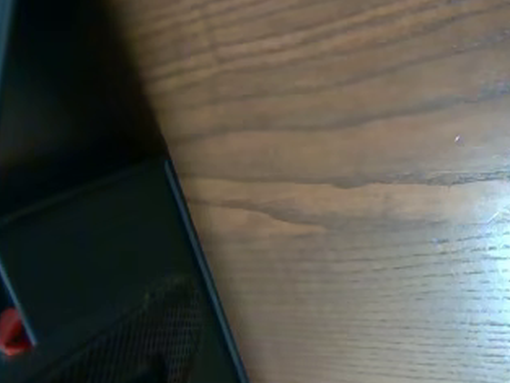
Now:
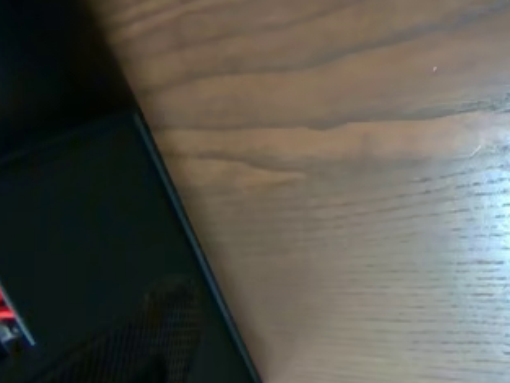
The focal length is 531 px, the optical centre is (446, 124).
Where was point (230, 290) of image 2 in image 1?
[242, 337]
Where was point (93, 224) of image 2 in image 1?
[119, 268]
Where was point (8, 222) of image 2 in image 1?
[42, 265]
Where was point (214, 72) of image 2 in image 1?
[245, 127]
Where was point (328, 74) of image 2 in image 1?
[354, 136]
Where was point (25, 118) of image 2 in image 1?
[64, 163]
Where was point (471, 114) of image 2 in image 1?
[490, 183]
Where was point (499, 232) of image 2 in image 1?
out of view
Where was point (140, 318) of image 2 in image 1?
on the gripper
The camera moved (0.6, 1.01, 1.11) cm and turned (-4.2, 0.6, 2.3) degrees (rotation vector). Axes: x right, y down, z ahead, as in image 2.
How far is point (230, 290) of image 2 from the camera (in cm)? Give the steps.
Same point in image 1: (242, 337)
Lens distortion: small
With the camera's turn undone = (242, 337) rotated by (4.2, -0.6, -2.3) degrees = (249, 302)
Disparity in x = 249 − 230 = 19 px
Pixels from centre = 249 − 446 = -197 px
Depth = (focal length × move right − pixels from centre × move ahead) ÷ disparity = (531 × 0.6 − (-197) × 1.11) ÷ 19 = (318.6 − (-218.67)) ÷ 19 = 537.27 ÷ 19 = 28.3 cm
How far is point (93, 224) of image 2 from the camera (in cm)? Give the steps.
Same point in image 1: (119, 268)
Lens distortion: small
With the camera's turn undone = (119, 268) rotated by (4.2, -0.6, -2.3) degrees = (122, 241)
Disparity in x = 122 − 93 = 29 px
Pixels from centre = 122 − 446 = -324 px
Depth = (focal length × move right − pixels from centre × move ahead) ÷ disparity = (531 × 0.6 − (-324) × 1.11) ÷ 29 = (318.6 − (-359.64)) ÷ 29 = 678.24 ÷ 29 = 23.4 cm
